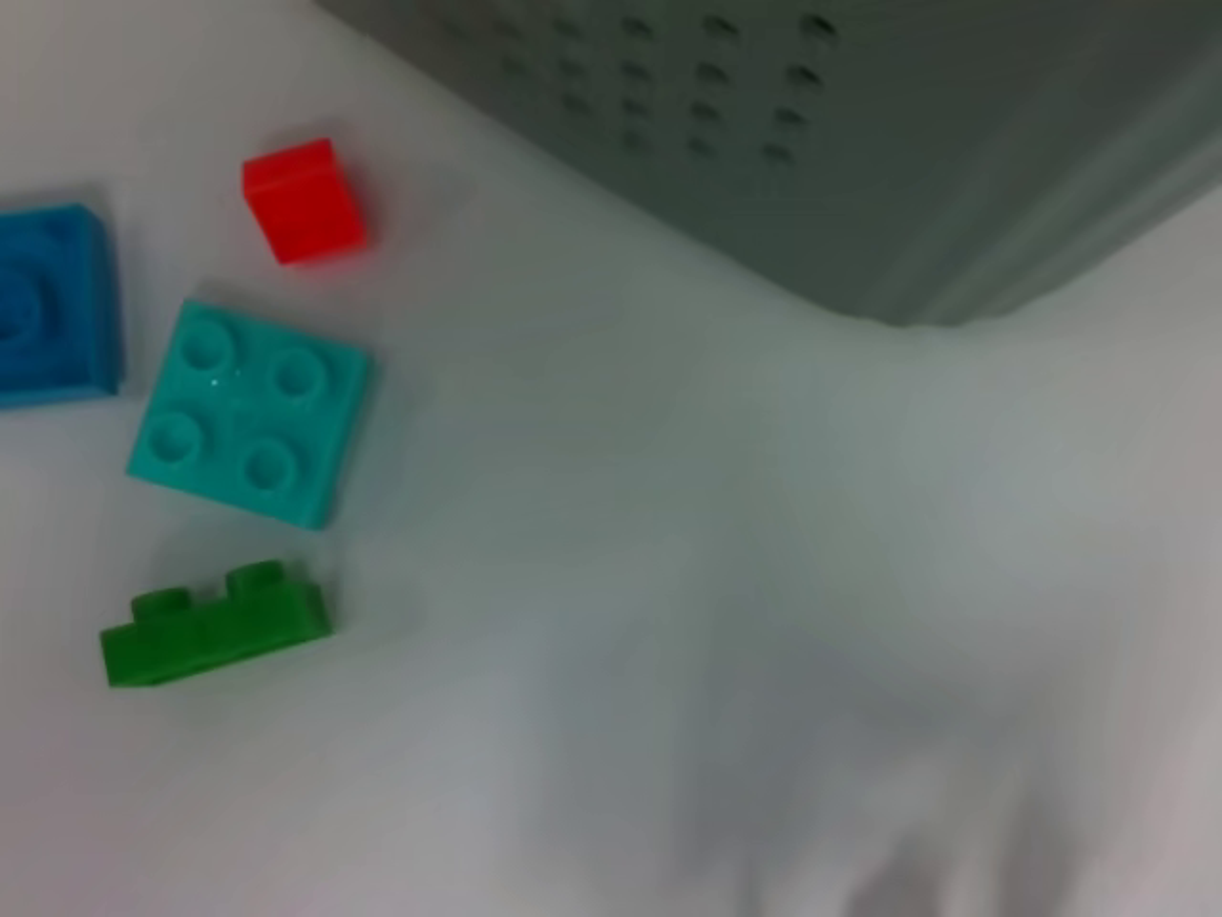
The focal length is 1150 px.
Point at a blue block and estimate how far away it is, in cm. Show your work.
Location: (256, 400)
Opposite edges: (156, 385), (346, 442)
Size in pixels = √((346 - 156)² + (442 - 385)²) = 198 px
True size ≈ 3.2 cm
Distance from the camera = focal length · true size / size in pixels = 1150 · 3.2 / 198 = 18.6 cm
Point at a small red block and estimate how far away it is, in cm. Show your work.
Location: (298, 195)
Opposite edges: (284, 149), (320, 256)
Size in pixels = √((320 - 284)² + (256 - 149)²) = 113 px
True size ≈ 1.8 cm
Distance from the camera = focal length · true size / size in pixels = 1150 · 1.8 / 113 = 18.3 cm
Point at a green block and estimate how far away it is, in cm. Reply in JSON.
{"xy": [176, 639], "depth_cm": 18.3}
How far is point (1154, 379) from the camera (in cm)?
20.0
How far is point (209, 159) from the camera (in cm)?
20.6
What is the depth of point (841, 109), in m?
0.127
